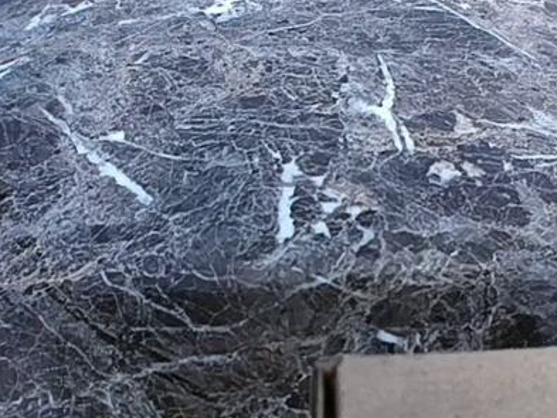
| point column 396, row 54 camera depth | 251 mm |
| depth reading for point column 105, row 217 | 182 mm |
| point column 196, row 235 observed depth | 179 mm |
